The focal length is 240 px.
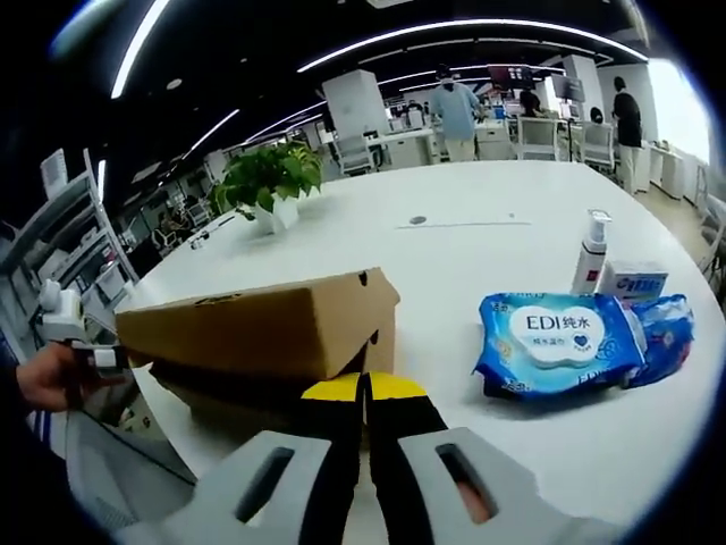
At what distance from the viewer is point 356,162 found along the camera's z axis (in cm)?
318.0

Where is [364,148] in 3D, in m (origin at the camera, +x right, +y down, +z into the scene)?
(0.011, -1.682, 3.055)

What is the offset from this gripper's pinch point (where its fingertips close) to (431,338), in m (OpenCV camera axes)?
(0.066, 0.025, 0.131)

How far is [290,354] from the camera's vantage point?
10.3 centimetres

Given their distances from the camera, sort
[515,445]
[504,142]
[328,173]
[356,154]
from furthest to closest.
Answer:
[328,173], [356,154], [504,142], [515,445]

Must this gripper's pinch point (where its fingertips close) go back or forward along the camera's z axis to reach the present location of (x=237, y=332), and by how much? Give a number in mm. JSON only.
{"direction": "back", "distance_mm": 19}

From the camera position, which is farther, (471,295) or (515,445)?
(471,295)

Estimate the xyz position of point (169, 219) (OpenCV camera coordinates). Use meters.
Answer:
(-4.787, -1.201, 4.374)

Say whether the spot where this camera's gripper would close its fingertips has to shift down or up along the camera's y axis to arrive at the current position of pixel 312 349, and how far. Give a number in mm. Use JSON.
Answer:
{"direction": "up", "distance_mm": 20}

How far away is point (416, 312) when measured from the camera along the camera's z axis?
0.300 metres

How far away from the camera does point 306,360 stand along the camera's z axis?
10.1cm

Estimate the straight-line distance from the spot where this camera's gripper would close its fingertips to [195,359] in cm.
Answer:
12.9

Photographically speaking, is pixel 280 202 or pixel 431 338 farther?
pixel 280 202

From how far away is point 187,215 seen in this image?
180.23 inches

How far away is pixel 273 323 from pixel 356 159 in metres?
3.430

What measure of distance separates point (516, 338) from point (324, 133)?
6.404 metres

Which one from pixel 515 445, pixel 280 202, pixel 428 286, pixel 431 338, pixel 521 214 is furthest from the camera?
pixel 280 202

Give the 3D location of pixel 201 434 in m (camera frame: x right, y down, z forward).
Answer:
(-0.213, 0.218, 0.202)

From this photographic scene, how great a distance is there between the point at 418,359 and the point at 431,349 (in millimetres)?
20

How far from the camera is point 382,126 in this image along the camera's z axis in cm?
483.6

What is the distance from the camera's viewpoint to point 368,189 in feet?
2.803

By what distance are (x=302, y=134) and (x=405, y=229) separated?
6364 millimetres

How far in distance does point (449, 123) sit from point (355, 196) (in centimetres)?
210.4

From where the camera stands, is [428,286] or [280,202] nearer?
[428,286]

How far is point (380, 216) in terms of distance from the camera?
23.74 inches

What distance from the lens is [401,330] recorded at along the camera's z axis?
28.2cm

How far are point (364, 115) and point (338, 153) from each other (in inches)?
91.81
